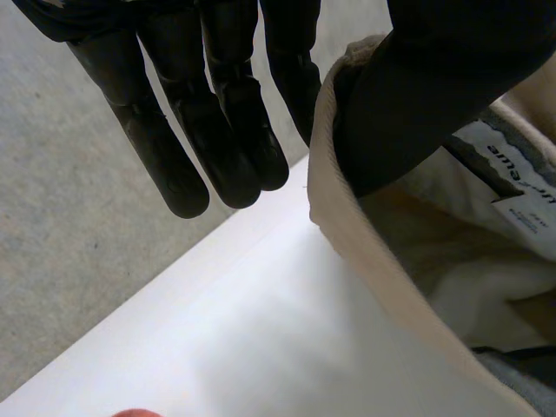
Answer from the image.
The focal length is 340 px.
<question>For this image, determine the depth of the spot at pixel (x=26, y=306). In millimeters, please.</question>
<answer>487 millimetres</answer>
<question>From the camera's viewpoint, is the spot at pixel (x=239, y=332) closer in than the spot at pixel (x=38, y=349)?</question>
<answer>yep</answer>
<question>Straight-line distance, the spot at pixel (x=239, y=332) to the spot at pixel (x=329, y=307), in millimeters?</question>
<answer>93 millimetres</answer>
<question>Calculate the distance from the spot at pixel (x=19, y=220) to the spot at pixel (x=6, y=222). In millimeters, please.</question>
<answer>15 millimetres</answer>
<question>Compare the depth of the spot at pixel (x=19, y=220) and the spot at pixel (x=329, y=307). Which is farther?</question>
<answer>the spot at pixel (x=19, y=220)</answer>
<question>What distance is the spot at pixel (x=231, y=261) from the camera at, in millimeters?</question>
<answer>461 millimetres</answer>
<question>Give the depth of the spot at pixel (x=6, y=222) relative to the camera. In millimeters, please.</question>
<answer>469 millimetres</answer>
